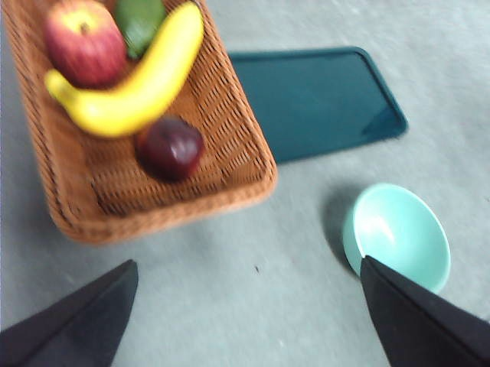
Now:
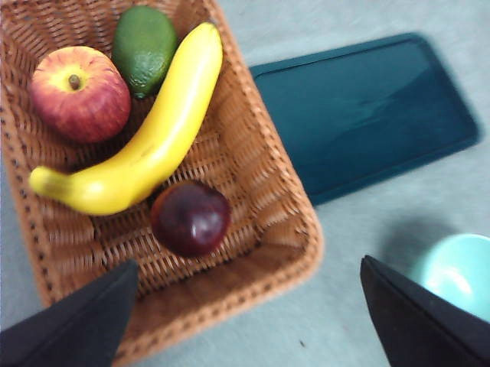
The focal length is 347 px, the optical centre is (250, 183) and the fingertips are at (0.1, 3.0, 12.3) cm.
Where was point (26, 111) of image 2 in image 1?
[38, 49]
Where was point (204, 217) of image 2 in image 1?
[184, 140]
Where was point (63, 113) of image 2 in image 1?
[73, 48]
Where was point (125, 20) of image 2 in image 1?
out of view
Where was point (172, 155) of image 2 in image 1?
[157, 100]
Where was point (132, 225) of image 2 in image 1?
[118, 157]
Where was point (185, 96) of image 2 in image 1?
[171, 54]
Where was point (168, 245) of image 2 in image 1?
[149, 172]
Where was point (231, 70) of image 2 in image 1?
[209, 42]
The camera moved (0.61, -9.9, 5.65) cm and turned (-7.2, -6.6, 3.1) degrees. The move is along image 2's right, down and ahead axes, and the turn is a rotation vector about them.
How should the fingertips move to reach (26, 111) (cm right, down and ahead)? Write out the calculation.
In image 1: (38, 49)
Lens distortion: small
Corrected for the turn = (38, 49) rotated by (7.2, 6.6, -3.1) degrees = (72, 17)
Parallax in y = 17 - 111 = -94 px
Pixels from centre = 17 - 183 = -166 px
Depth = (focal length * move down - pixels from centre * move ahead) / parallax = (347 * (-9.9) - (-166) * 5.65) / (-94) = (-3435.3 - (-937.9)) / (-94) = -2497.4 / (-94) = 26.6 cm
Right of the camera = (x - centre x) * depth / focal length = (26 - 250) * 26.6 / 347 = -17.2 cm
Down from the camera = (y - centre y) * depth / focal length = (111 - 183) * 26.6 / 347 = -5.5 cm
Offset = (right, down, depth) - fingertips = (-17.2, -5.5, 26.6) - (0.1, 3.0, 12.3) = (-17.3, -8.5, 14.3) cm
Between the fingers? no
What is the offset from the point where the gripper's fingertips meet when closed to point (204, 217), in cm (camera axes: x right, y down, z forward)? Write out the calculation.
In image 1: (184, 140)
Lens distortion: small
Corrected for the turn = (184, 140) rotated by (7.2, 6.6, -3.1) degrees = (220, 98)
Parallax in y = 98 - 217 = -119 px
Pixels from centre = 98 - 183 = -85 px
Depth = (focal length * move down - pixels from centre * move ahead) / parallax = (347 * (-9.9) - (-85) * 5.65) / (-119) = (-3435.3 - (-480.25)) / (-119) = -2955.05 / (-119) = 24.8 cm
Right of the camera = (x - centre x) * depth / focal length = (204 - 250) * 24.8 / 347 = -3.3 cm
Down from the camera = (y - centre y) * depth / focal length = (217 - 183) * 24.8 / 347 = 2.4 cm
Offset = (right, down, depth) - fingertips = (-3.3, 2.4, 24.8) - (0.1, 3.0, 12.3) = (-3.4, -0.6, 12.5) cm
Between the fingers? no
